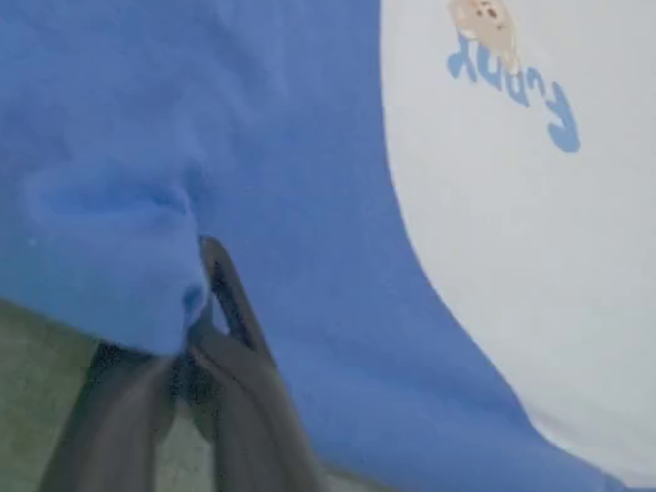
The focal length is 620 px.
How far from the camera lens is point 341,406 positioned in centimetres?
13.1

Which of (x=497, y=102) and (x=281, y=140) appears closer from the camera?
(x=281, y=140)

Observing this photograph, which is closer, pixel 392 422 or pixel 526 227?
pixel 392 422

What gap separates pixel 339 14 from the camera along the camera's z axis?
0.520 feet

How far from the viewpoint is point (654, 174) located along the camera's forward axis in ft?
0.82

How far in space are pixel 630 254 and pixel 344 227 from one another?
0.12m

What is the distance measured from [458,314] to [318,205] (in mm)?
50

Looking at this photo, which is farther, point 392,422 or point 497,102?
point 497,102

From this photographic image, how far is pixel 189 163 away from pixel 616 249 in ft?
0.52

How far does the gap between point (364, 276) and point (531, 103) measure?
0.10 metres

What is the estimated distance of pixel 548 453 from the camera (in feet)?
0.55

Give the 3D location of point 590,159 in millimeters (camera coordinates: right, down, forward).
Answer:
(83, -29, 227)

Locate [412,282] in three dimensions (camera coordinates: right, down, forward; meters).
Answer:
(0.019, 0.008, 0.156)

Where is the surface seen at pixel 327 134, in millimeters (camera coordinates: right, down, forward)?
(0, -26, 148)

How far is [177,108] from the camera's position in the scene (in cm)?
11.7

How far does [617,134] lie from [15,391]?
219 millimetres

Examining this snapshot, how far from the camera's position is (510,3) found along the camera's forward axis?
0.711ft

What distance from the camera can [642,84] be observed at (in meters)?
0.26

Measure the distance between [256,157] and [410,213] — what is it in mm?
49

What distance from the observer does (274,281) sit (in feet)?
0.43

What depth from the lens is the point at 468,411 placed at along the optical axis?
0.16 metres
